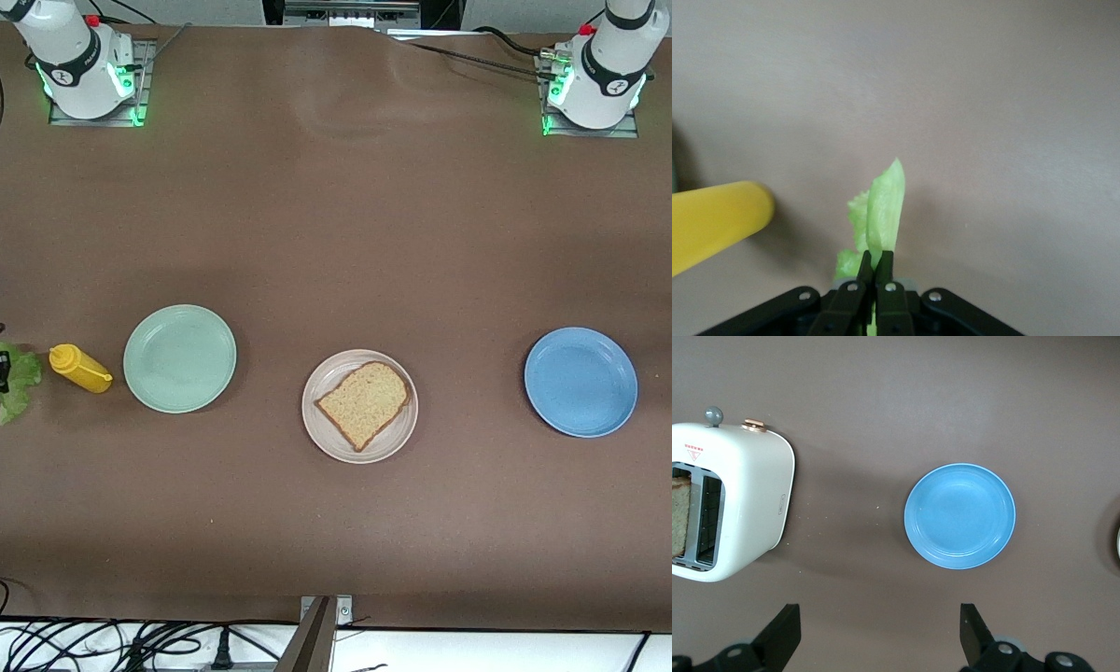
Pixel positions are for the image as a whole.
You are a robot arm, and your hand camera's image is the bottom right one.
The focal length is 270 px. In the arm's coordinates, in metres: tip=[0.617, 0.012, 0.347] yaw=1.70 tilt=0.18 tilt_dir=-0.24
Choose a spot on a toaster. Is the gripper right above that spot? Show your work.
Toaster: pixel (742, 504)
Spot straight below the gripper: (905, 491)
Offset right in the image ≈ -0.215 m
Offset up in the image ≈ 0.015 m, after correcting for the viewing angle (in raw pixels, the point is below the landing spot)
Image right, in the arm's axes = (cos(yaw), sin(yaw)) = (cos(1.70), sin(1.70)) = (-0.129, 0.992)
Image up, in the arm's axes = (-sin(yaw), cos(yaw)) = (-0.992, -0.129)
Move = offset right * image right + offset up * image up = -0.215 * (-0.129, 0.992) + 0.015 * (-0.992, -0.129) = (0.013, -0.215) m
Goal = tip + move = (0.617, 0.012) + (0.013, -0.215) = (0.630, -0.203) m
Distance to move = sqrt(0.013^2 + (-0.215)^2) = 0.215 m
Lined up (within 0.02 m)? 0.215 >= 0.02, so no
